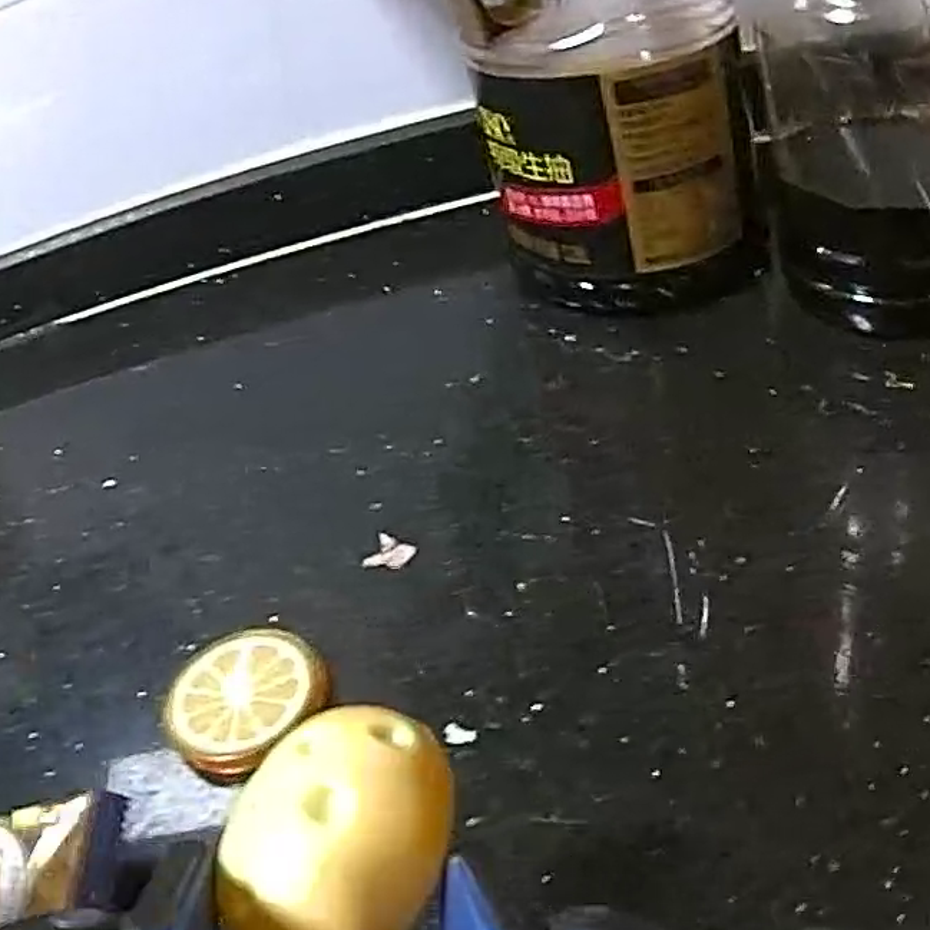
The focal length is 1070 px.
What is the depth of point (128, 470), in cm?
39.7
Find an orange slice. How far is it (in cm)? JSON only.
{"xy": [254, 682], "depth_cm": 29.3}
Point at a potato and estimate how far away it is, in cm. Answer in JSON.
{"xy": [333, 851], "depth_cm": 13.5}
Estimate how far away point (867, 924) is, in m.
0.199
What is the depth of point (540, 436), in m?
0.337
